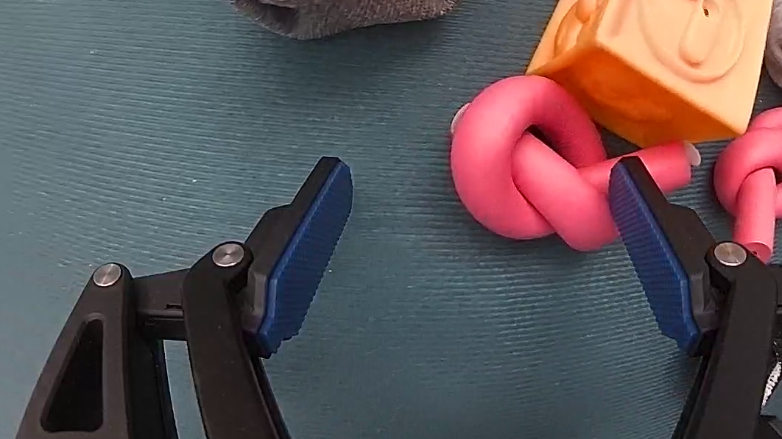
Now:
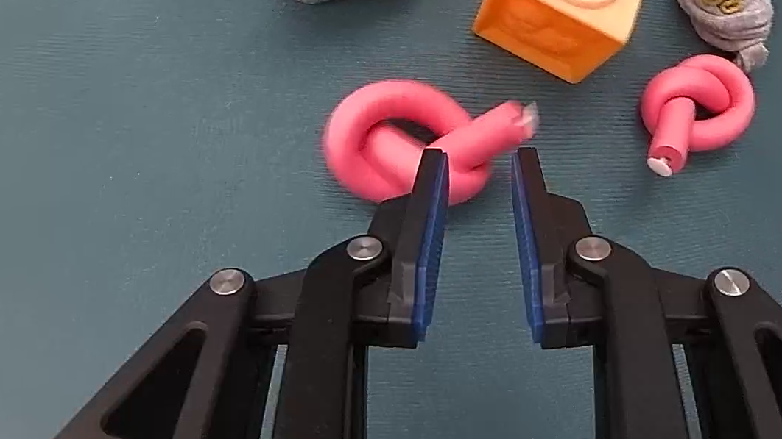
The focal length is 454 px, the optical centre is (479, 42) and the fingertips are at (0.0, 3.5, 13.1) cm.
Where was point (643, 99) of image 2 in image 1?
[718, 167]
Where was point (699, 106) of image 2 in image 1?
[777, 173]
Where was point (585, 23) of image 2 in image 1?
[698, 105]
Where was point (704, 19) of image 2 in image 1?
out of view
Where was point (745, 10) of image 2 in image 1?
out of view
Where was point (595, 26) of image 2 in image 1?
[710, 109]
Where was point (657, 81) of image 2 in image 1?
[738, 146]
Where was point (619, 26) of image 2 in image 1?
[738, 108]
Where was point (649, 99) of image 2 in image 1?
[727, 169]
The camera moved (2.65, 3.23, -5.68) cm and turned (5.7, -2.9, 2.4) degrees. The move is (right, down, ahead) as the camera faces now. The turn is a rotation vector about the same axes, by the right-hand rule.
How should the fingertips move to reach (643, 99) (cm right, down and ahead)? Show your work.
In image 1: (718, 167)
Lens distortion: too large to triangulate
Estimated depth: about 19.8 cm
Right of the camera: about 7.5 cm
Down from the camera: about 2.6 cm
Offset = (right, down, depth) - fingertips = (7.5, 2.6, 19.8) - (0.0, 3.5, 13.1) = (7.5, -0.9, 6.7) cm
Would the fingertips close on that exact spot? no
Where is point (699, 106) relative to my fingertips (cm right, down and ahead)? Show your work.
In image 1: (777, 173)
Lens distortion: too large to triangulate
Estimated depth: about 20.5 cm
Right of the camera: about 10.9 cm
Down from the camera: about 3.2 cm
Offset = (right, down, depth) - fingertips = (10.9, 3.2, 20.5) - (0.0, 3.5, 13.1) = (10.9, -0.3, 7.4) cm
Would the fingertips close on that exact spot? no
